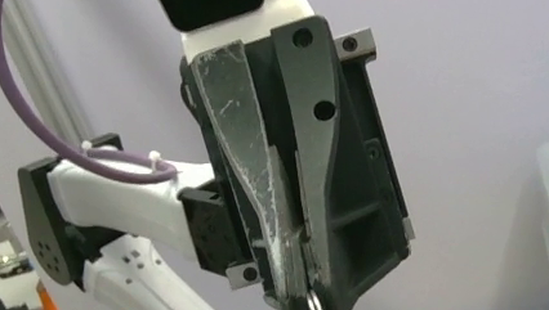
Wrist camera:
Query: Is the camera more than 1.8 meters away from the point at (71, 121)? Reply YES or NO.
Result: NO
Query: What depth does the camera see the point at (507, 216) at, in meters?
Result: approx. 0.672 meters
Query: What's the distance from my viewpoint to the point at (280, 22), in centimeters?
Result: approx. 24.3 centimeters
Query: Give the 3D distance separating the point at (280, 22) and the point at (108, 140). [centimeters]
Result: approx. 32.9 centimeters
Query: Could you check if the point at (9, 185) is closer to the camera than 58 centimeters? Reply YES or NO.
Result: NO
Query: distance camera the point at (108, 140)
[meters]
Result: approx. 0.531 meters
